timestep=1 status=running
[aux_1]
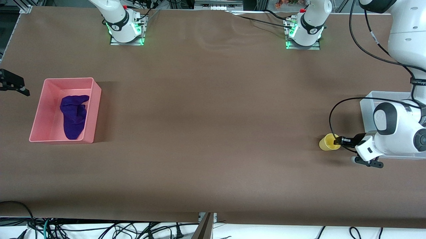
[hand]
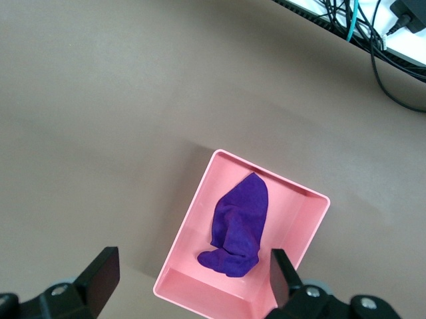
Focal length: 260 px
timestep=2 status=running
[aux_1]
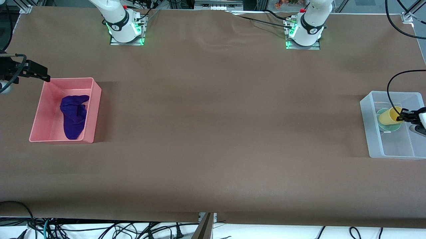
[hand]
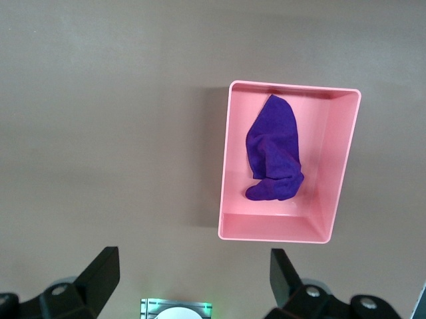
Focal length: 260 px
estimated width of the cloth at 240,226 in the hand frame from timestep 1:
12 cm
